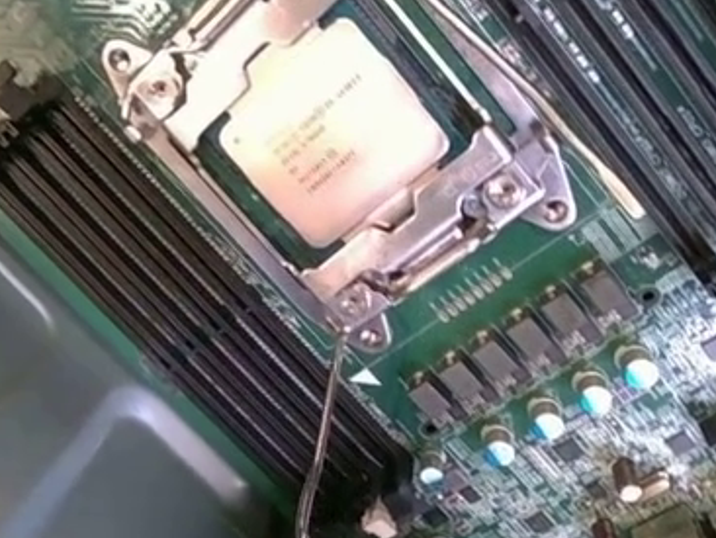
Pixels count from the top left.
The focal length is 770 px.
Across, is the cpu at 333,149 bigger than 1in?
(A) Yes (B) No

(A) Yes

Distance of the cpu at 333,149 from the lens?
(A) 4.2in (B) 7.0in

(B) 7.0in

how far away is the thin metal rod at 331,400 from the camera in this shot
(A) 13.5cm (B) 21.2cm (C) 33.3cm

(B) 21.2cm

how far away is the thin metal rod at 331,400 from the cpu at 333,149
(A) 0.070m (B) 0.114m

(A) 0.070m

